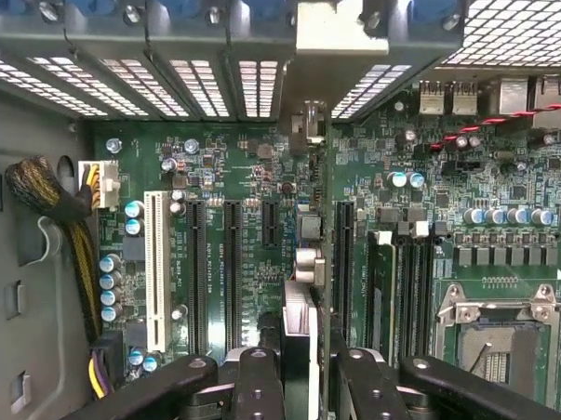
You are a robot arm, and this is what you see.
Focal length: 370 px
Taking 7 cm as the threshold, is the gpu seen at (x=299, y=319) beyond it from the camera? Yes
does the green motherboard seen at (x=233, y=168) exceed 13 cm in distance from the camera Yes
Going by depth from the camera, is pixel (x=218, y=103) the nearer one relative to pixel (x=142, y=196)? Yes
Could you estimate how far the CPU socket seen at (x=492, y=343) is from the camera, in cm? 21.3 cm
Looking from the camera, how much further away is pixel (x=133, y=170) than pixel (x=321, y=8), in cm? 10.5 cm
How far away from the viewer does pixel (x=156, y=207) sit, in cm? 18.7 cm
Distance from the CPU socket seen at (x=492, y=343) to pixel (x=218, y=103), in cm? 20.4 cm
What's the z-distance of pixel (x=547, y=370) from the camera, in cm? 21.7 cm
